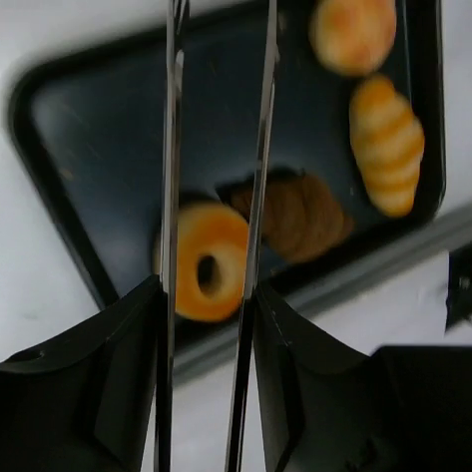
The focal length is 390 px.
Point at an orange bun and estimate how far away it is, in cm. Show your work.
Position in the image: (213, 230)
Edge pixels: (210, 321), (213, 203)
Size in the image = sqrt((213 - 210)^2 + (321 - 203)^2) = 118 px
Real size: about 9.6 cm
Depth = focal length * real size / size in the image = 390 * 9.6 / 118 = 31.7 cm
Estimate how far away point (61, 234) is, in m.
0.271
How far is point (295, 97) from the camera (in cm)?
31.6
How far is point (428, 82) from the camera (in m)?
0.344
